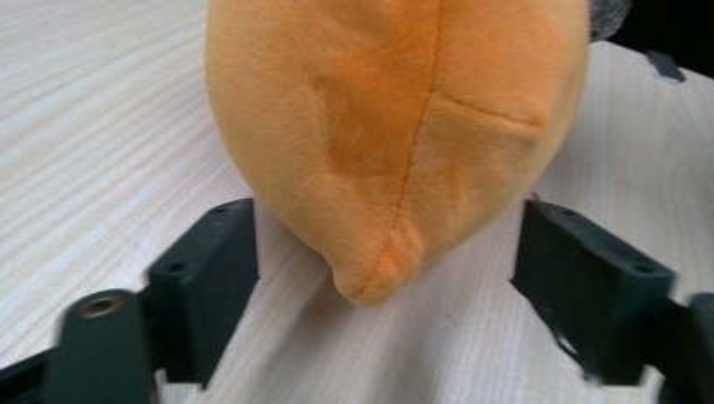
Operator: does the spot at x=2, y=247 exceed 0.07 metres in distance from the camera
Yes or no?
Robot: yes
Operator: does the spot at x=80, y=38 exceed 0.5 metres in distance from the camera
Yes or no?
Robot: no
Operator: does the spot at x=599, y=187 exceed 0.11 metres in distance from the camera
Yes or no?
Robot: yes
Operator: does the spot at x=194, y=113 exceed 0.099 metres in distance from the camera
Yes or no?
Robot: yes
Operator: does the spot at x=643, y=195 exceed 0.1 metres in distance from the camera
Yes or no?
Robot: yes
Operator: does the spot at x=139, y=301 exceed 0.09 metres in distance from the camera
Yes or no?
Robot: no
